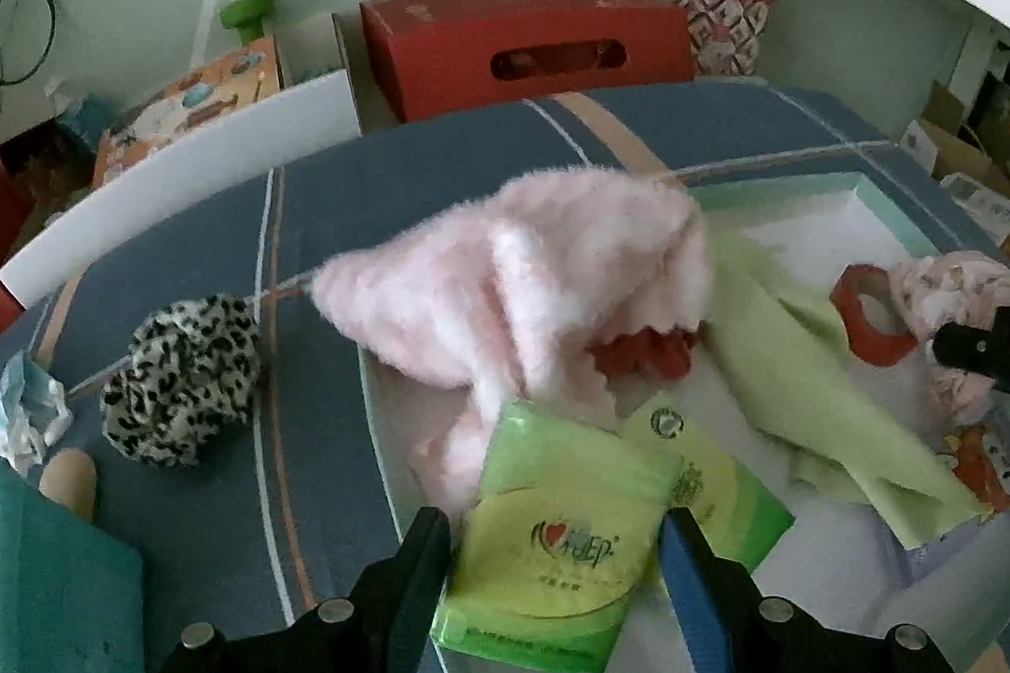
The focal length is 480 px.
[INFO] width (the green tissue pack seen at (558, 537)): 4.5 cm
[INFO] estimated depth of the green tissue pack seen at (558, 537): 11.0 cm
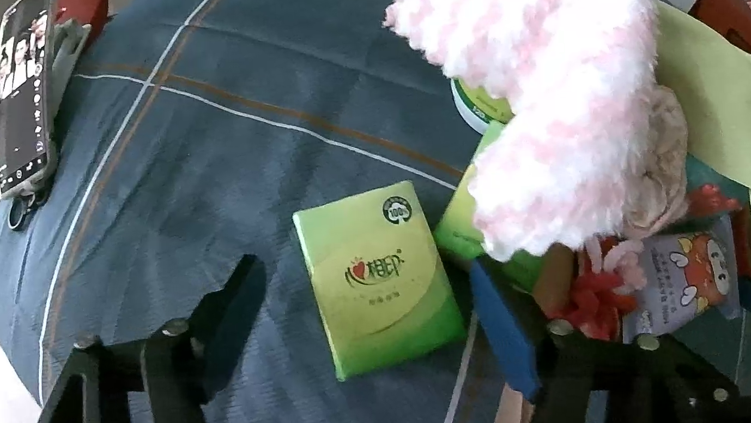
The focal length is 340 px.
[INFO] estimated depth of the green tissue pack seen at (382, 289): 10.7 cm
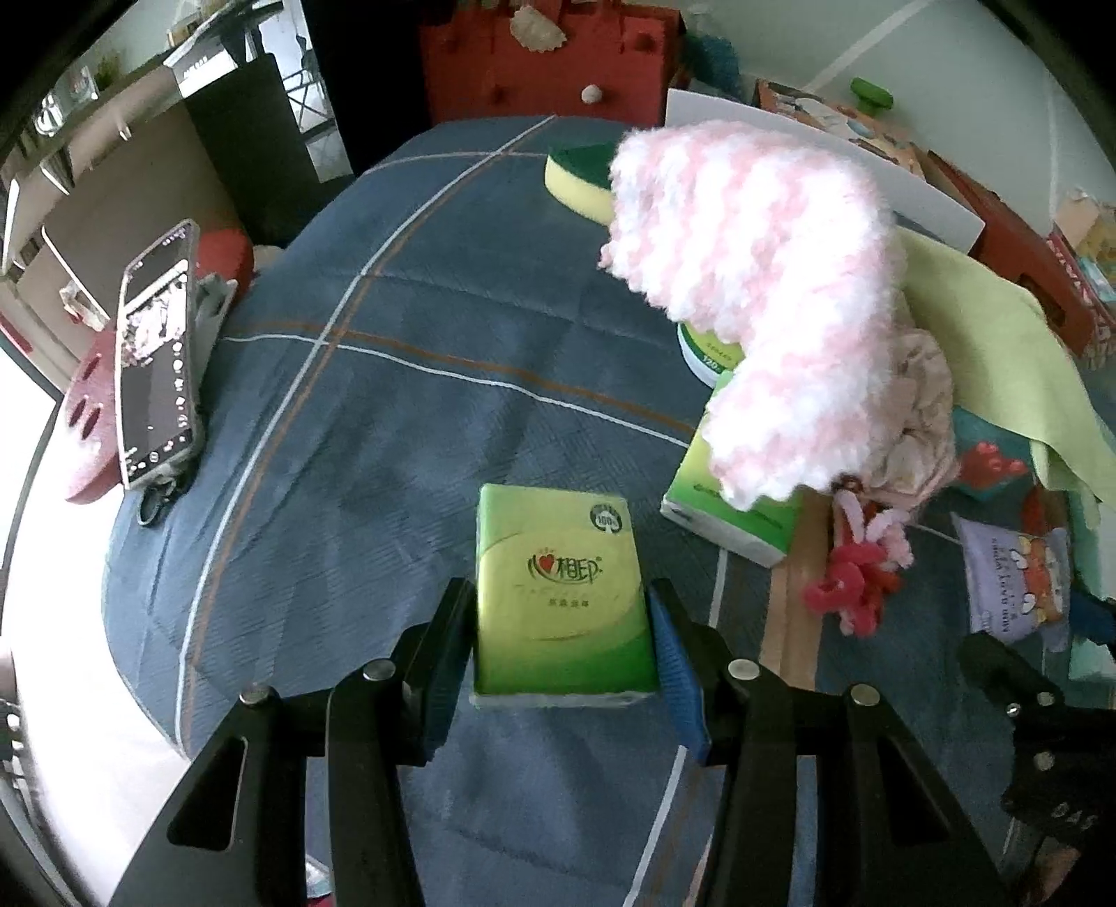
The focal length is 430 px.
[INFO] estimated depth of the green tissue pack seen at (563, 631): 10.1 cm
